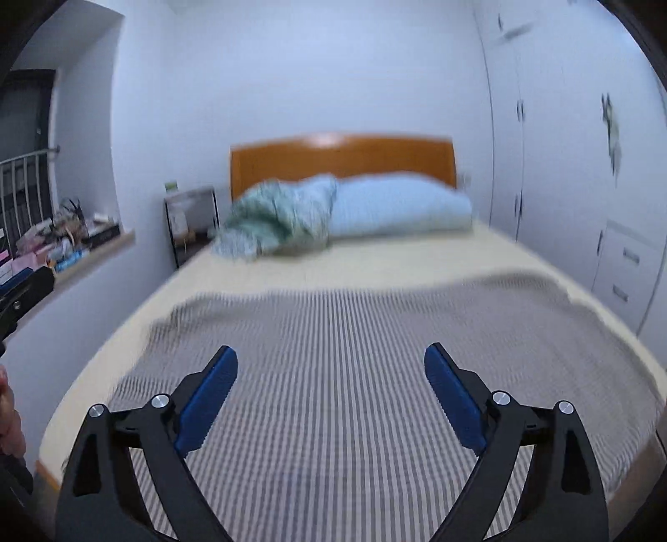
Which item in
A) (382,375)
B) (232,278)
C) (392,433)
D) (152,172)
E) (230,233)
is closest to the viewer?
(392,433)

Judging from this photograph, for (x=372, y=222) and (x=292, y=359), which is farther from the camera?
(x=372, y=222)

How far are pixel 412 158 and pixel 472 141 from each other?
0.657m

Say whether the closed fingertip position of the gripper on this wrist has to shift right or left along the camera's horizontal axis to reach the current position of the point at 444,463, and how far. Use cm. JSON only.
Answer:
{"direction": "right", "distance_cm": 17.3}

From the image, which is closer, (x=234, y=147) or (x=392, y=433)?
(x=392, y=433)

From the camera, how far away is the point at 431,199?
4.263 feet

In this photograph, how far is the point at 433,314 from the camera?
0.676 m

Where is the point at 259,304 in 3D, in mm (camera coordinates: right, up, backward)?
(-221, -85, -766)

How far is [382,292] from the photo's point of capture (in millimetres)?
805

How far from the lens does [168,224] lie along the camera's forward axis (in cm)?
162.1

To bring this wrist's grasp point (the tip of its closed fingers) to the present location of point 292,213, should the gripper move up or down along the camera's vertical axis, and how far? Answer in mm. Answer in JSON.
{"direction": "up", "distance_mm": 312}

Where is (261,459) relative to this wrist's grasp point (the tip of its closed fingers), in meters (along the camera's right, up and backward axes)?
(-0.112, -0.250, -0.189)

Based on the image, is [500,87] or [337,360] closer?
[337,360]

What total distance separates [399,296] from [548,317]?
50.4cm

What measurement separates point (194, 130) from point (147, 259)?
1123 mm

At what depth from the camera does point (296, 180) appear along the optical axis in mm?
1823

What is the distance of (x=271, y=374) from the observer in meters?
0.503

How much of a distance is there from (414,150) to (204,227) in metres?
1.795

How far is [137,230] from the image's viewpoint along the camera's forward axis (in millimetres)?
1414

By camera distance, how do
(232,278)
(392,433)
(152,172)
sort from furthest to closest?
(152,172)
(232,278)
(392,433)

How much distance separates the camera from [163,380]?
0.456 m

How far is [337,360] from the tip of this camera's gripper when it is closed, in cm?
43.6

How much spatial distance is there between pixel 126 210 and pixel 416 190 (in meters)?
1.862

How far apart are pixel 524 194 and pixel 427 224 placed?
1.010m

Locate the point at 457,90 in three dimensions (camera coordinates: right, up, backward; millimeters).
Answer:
(1079, 1601, -1588)

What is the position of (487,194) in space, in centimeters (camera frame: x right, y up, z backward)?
(144.4, 75.5, -198.0)

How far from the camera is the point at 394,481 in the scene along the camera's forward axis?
0.911ft
